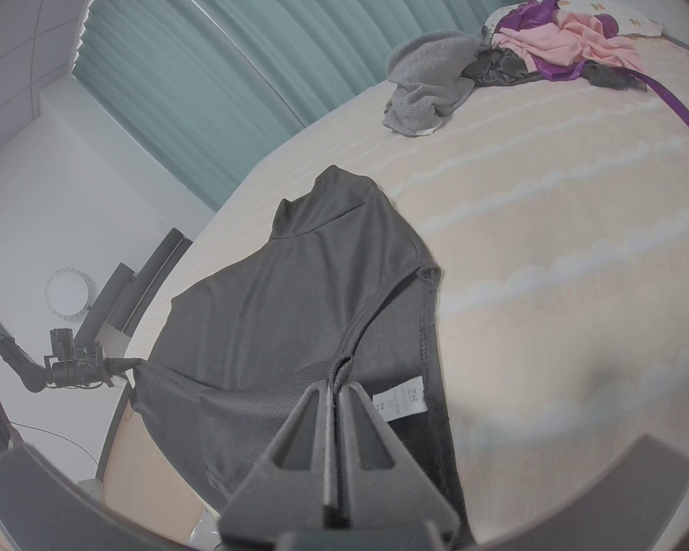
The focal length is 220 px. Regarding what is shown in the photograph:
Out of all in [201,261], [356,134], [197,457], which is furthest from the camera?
[201,261]

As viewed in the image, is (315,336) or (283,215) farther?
(283,215)

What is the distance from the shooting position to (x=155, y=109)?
1.341m

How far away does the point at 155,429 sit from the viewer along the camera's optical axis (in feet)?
0.701

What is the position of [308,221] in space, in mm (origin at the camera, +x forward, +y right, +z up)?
(308, -50, 76)

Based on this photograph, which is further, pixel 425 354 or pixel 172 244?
pixel 172 244

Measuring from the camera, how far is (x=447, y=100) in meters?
0.278

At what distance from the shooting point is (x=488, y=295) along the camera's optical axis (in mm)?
125

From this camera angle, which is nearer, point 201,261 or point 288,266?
point 288,266

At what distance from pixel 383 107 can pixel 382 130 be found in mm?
199

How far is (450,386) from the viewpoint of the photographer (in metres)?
0.110

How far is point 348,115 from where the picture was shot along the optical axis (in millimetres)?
674

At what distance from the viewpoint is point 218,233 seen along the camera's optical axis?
0.675 metres

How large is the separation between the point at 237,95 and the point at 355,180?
1807 millimetres

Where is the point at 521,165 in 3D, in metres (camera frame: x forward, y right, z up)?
(0.159, 0.161, 0.096)

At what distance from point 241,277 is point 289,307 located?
15.3 cm

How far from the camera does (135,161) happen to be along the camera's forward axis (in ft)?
5.234

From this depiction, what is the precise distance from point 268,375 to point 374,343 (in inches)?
3.77

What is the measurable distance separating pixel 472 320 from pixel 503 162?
161mm

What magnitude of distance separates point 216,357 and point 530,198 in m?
0.352

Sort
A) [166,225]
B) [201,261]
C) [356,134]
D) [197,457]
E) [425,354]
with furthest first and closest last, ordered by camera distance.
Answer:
[166,225]
[201,261]
[356,134]
[197,457]
[425,354]

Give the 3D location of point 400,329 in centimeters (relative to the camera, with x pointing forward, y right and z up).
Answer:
(14.6, 3.7, -3.6)

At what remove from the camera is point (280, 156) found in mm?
894
